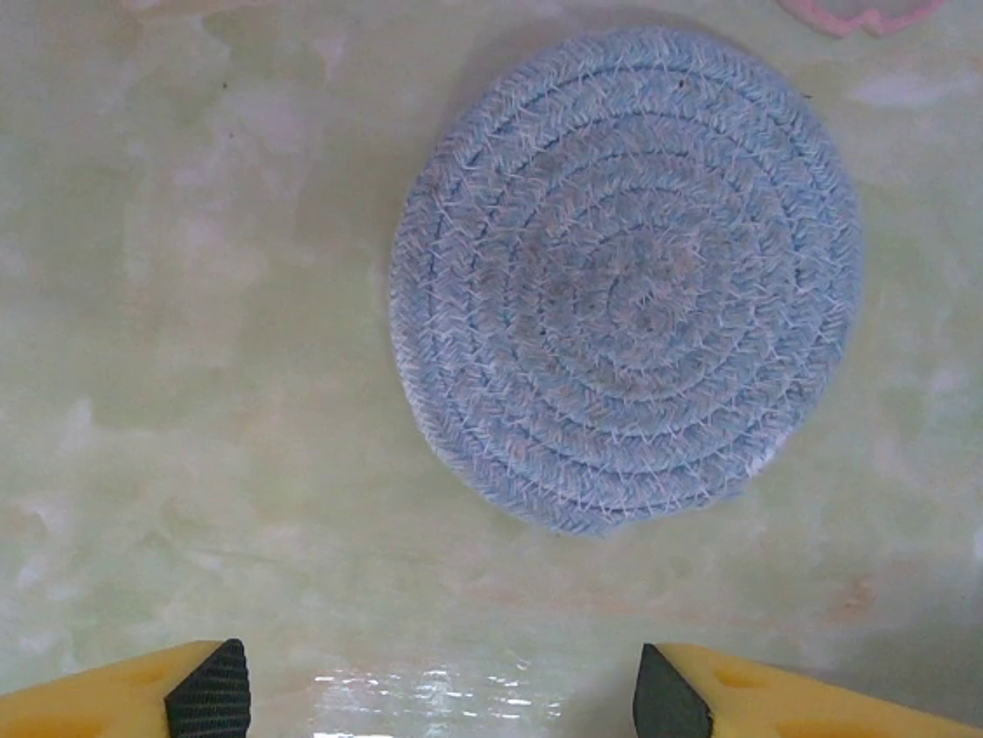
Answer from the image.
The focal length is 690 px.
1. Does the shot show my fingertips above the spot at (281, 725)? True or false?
true
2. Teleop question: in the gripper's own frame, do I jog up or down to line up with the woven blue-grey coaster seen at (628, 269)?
up
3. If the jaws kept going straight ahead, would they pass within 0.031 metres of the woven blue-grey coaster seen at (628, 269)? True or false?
false
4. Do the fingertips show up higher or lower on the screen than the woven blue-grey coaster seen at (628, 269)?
lower
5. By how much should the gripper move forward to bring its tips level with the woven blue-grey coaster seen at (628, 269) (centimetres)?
7.6
